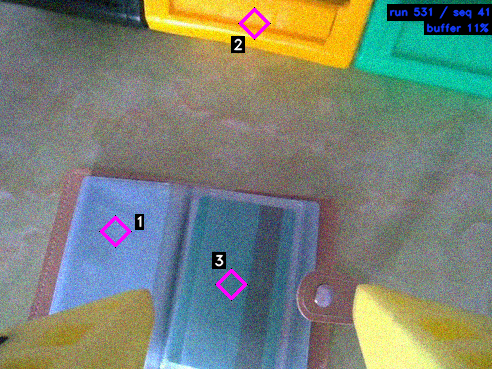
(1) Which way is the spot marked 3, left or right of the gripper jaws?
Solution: Left
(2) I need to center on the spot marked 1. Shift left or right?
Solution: Left
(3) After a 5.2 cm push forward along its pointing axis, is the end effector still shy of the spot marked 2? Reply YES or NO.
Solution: YES
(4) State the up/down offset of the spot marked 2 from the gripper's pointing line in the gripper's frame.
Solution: Up: 8.4 cm
